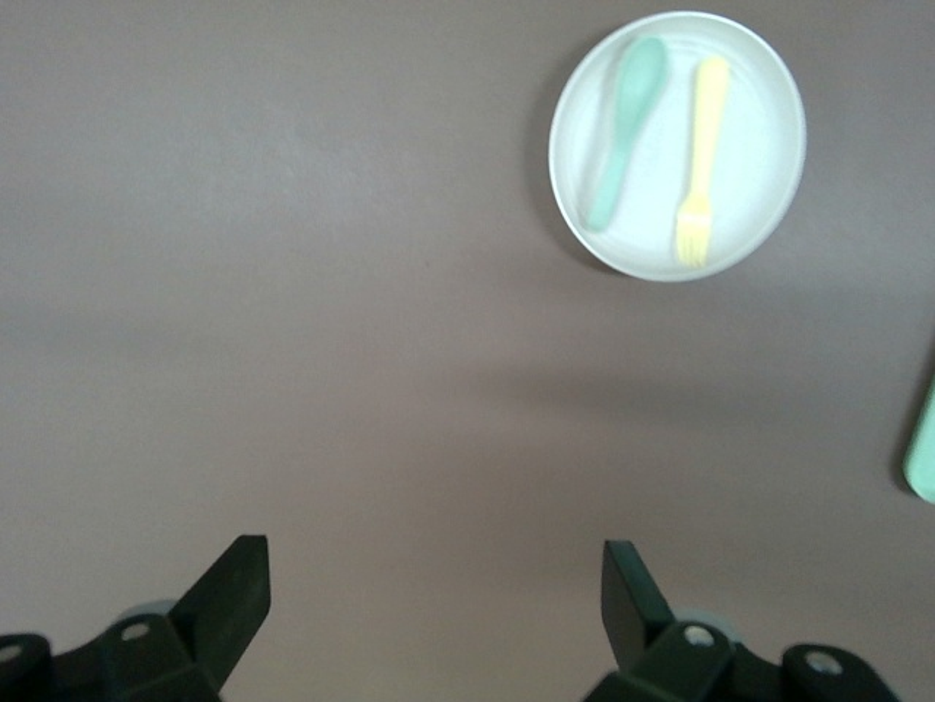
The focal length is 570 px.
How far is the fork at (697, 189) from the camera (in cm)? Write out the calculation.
Actual size: about 16.5 cm
Edge pixels: (688, 268), (713, 56)
Size in pixels = sqrt((713 - 688)^2 + (268 - 56)^2) = 213 px
Distance from the camera = focal length * actual size / size in pixels = 570 * 16.5 / 213 = 44.2 cm
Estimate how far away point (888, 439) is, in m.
0.52
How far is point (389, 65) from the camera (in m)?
0.45
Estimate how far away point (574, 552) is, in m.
0.55
